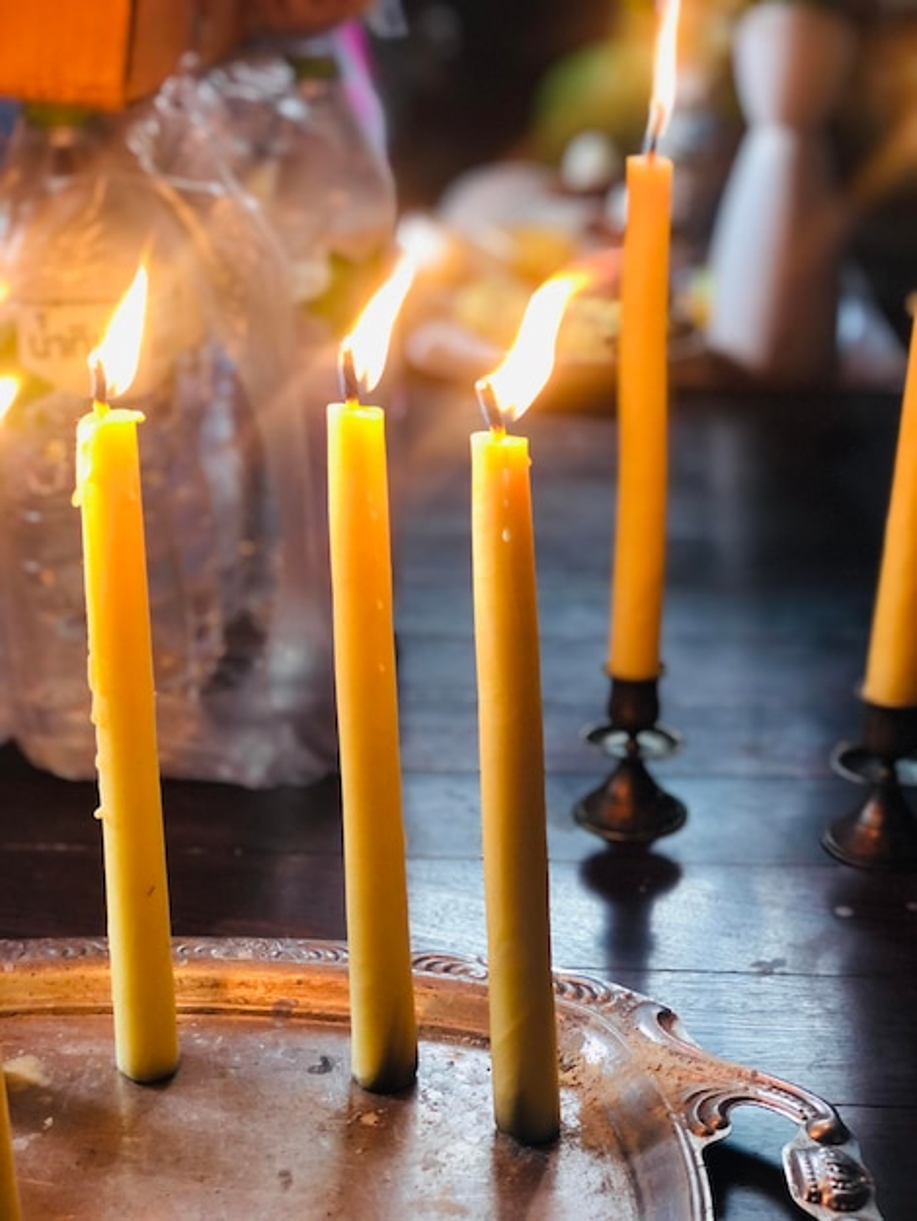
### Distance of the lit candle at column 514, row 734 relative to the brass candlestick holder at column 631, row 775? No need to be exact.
My estimate is 24cm.

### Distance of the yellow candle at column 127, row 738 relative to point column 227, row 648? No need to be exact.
My estimate is 33cm.

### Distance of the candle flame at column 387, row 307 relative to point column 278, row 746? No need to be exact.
My estimate is 30cm.

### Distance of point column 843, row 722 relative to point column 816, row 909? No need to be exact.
My estimate is 17cm.

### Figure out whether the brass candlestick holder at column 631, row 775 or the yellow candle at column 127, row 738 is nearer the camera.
the yellow candle

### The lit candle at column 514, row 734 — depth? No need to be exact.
59cm.

